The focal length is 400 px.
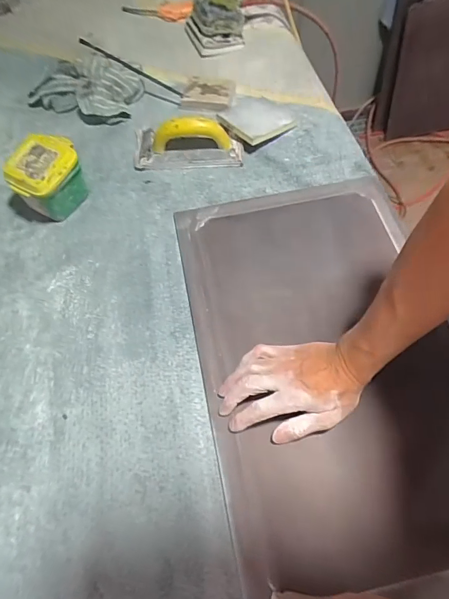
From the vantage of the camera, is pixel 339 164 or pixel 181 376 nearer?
pixel 181 376

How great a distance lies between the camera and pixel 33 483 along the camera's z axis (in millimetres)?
481

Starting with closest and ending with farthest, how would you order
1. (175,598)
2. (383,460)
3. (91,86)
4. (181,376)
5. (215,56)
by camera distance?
(175,598), (383,460), (181,376), (91,86), (215,56)

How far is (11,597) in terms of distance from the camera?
16.79 inches

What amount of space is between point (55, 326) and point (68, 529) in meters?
0.262

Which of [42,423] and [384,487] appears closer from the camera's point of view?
[384,487]

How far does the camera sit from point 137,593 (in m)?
0.423

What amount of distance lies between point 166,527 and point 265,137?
0.623 meters

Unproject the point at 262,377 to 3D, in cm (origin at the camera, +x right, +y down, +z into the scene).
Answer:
(4.5, 9.3, 48.0)

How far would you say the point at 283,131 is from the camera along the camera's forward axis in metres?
0.735

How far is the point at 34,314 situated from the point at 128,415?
0.215 meters

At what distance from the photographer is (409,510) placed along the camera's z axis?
1.437 ft

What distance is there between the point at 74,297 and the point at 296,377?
0.349 metres

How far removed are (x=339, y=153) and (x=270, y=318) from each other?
0.350 meters

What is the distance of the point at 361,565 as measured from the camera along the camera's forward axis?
417 mm

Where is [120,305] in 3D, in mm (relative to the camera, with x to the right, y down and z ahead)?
(-152, 9, 589)

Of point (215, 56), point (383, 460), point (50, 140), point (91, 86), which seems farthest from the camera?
point (215, 56)

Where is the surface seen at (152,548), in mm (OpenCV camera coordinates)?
(-78, 272, 442)

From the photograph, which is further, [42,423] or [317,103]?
[317,103]

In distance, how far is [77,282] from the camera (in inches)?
24.26

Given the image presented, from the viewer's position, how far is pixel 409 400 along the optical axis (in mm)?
491

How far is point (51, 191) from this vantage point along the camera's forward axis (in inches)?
24.21

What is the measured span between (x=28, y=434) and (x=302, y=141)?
64.3cm
